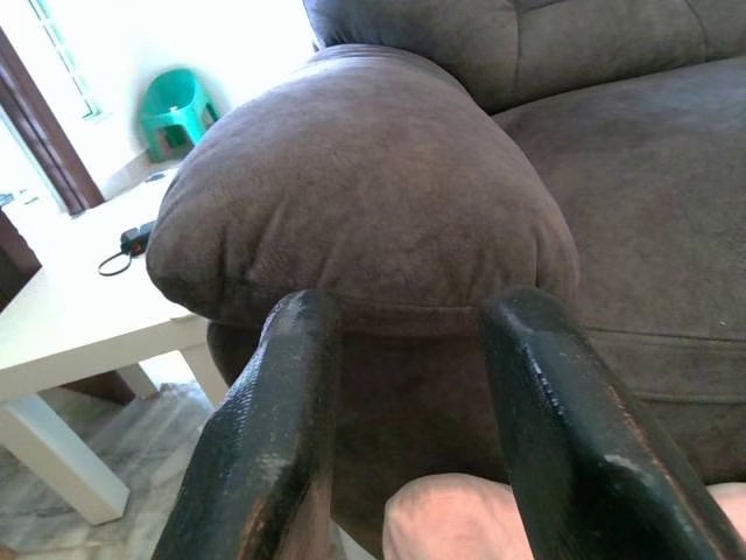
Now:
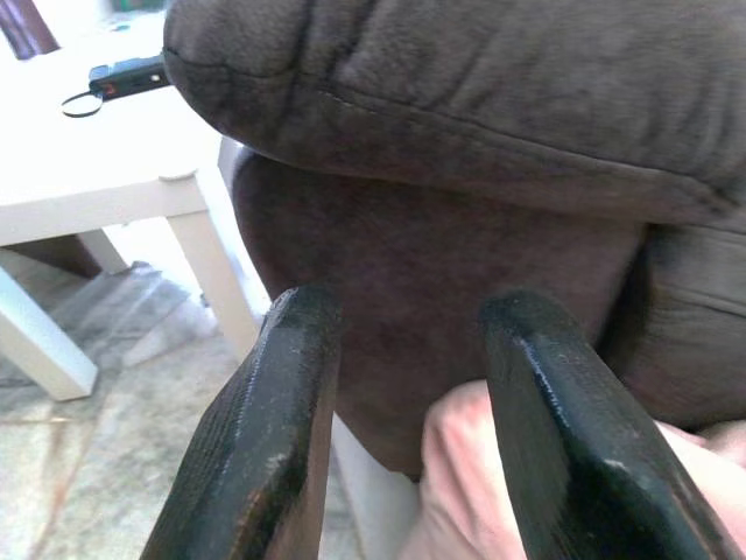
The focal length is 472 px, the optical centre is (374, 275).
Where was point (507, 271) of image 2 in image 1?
[420, 377]
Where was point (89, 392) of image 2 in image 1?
[120, 514]
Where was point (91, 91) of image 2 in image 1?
[122, 251]
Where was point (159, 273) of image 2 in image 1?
[185, 393]
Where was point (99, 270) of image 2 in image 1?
[133, 396]
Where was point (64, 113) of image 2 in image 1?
[100, 273]
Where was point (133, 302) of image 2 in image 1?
[162, 423]
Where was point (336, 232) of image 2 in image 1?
hidden
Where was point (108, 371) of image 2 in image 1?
[138, 492]
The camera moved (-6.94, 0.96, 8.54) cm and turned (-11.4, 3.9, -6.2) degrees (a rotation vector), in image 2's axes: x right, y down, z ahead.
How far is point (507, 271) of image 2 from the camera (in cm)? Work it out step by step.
Same point in image 1: (420, 377)
Lens distortion: small
Corrected for the turn = (420, 377) rotated by (11.4, -3.9, 6.2) degrees = (381, 284)
Parallax in x = 381 − 507 = -126 px
Pixels from centre = 381 − 374 = 7 px
Depth = (focal length × move right − pixels from centre × move ahead) ÷ parallax = (472 × (-6.94) − 7 × 8.54) ÷ (-126) = (-3275.68 − 59.78) ÷ (-126) = -3335.46 ÷ (-126) = 26.5 cm
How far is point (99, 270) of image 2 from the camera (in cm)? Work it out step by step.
Same point in image 1: (133, 396)
Lens distortion: small
Corrected for the turn = (133, 396) rotated by (11.4, -3.9, 6.2) degrees = (91, 274)
Parallax in x = 91 − 99 = -8 px, too small to triangulate
Estimated depth ≈ 92.7 cm
